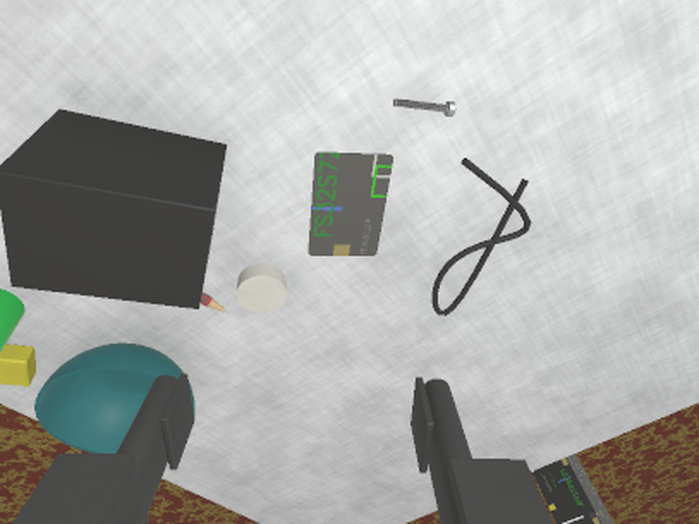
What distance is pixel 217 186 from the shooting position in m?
0.247

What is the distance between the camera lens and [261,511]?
1.964ft

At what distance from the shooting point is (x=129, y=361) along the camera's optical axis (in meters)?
0.341

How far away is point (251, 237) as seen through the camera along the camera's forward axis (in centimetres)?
33.8

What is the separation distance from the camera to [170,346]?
39.6cm

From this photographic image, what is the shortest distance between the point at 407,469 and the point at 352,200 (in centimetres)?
39.8

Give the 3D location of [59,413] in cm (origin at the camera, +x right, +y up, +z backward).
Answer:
(-24.0, -12.4, -37.7)

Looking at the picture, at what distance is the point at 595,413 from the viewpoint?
556 millimetres

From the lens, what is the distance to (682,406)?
572 mm

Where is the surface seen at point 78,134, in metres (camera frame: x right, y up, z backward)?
(-0.149, 0.070, -0.246)

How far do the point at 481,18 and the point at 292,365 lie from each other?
318 millimetres

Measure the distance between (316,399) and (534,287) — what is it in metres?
0.235

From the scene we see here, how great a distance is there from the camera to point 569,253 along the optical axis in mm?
392

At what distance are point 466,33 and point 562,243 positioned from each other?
0.640ft

